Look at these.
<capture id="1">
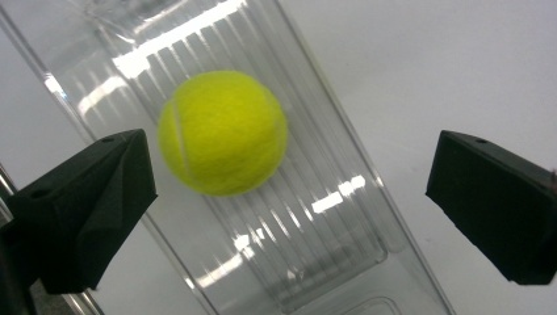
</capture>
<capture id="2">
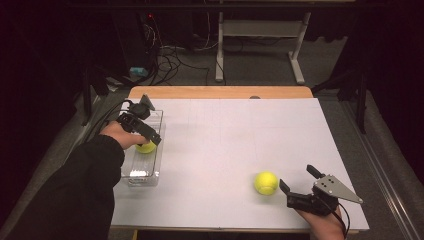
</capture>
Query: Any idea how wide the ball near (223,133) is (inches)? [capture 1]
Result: Roughly 2 inches.
